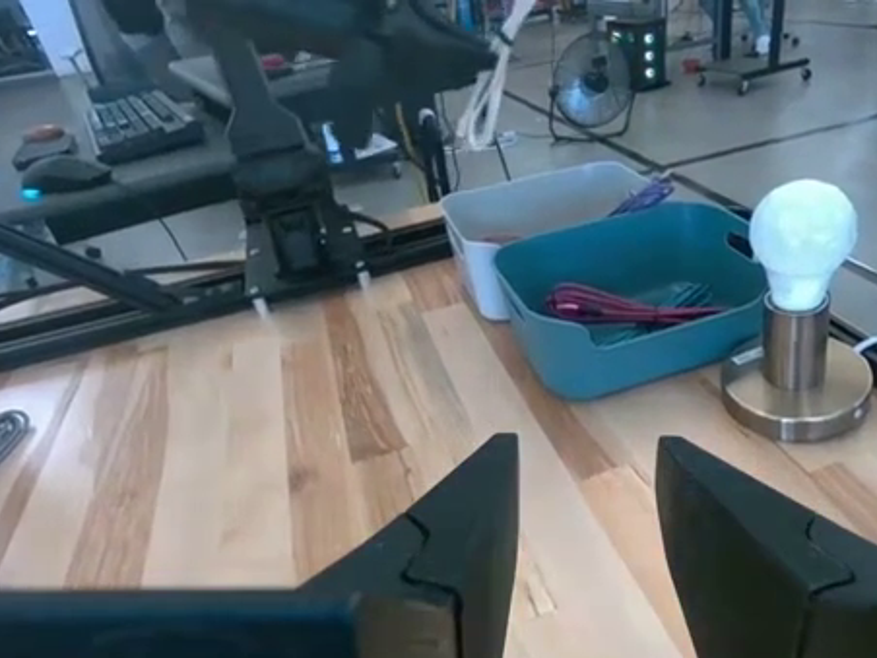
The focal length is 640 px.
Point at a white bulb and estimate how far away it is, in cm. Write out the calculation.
Position in the image: (802, 235)
Edge pixels: (787, 185), (826, 291)
Size in pixels = √((826 - 787)² + (291 - 185)²) = 113 px
Real size ≈ 6.7 cm
Distance = focal length × real size / size in pixels = 640 × 6.7 / 113 = 37.9 cm
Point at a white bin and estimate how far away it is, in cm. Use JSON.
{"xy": [548, 202], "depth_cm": 65.7}
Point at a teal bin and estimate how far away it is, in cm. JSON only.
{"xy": [633, 253], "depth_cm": 55.4}
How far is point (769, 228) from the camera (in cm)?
36.4
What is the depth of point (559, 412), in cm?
45.7
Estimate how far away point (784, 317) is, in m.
0.39
